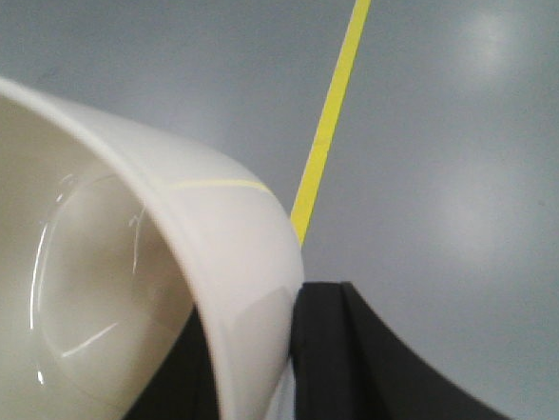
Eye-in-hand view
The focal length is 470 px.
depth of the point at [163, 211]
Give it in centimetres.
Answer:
Roughly 8.5 cm from the viewpoint.
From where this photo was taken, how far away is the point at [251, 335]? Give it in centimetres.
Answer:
The point at [251, 335] sits about 9.2 cm away.
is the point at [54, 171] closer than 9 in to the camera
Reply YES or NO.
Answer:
YES
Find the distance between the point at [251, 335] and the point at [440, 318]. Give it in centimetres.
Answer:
Roughly 115.5 cm in a straight line.
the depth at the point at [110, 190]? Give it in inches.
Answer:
The point at [110, 190] sits about 6.8 in away.
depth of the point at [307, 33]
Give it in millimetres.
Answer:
1636 mm from the camera.
